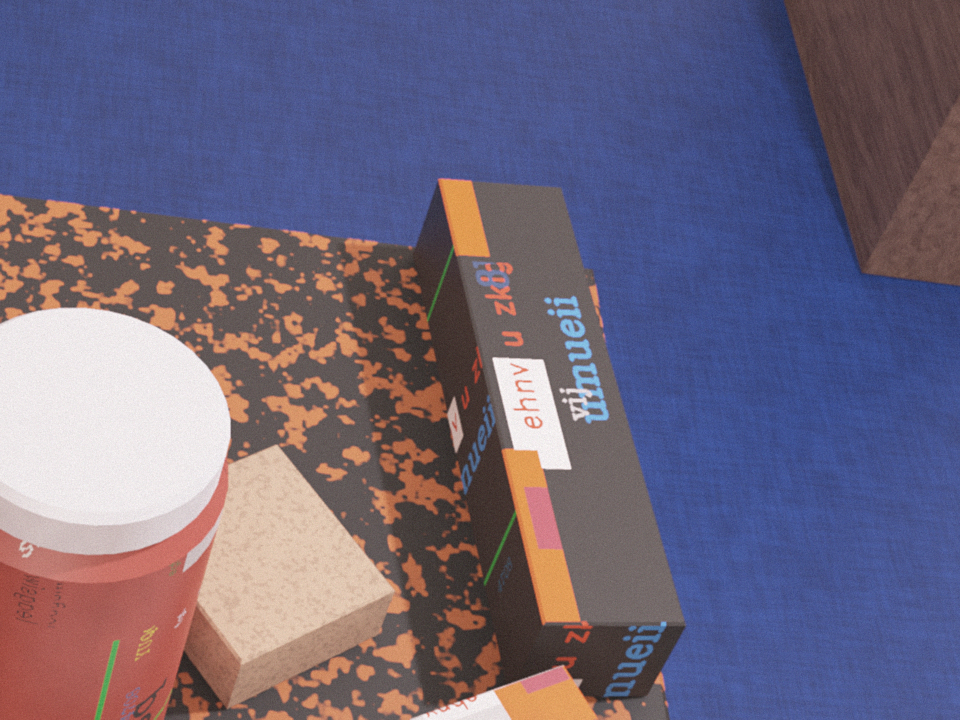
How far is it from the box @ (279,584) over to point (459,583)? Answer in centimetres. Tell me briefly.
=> Just about 7.0 cm.
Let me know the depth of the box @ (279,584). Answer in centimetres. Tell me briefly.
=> Close to 62.0 cm.
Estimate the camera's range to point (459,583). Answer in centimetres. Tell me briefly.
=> Approximately 66.8 cm.
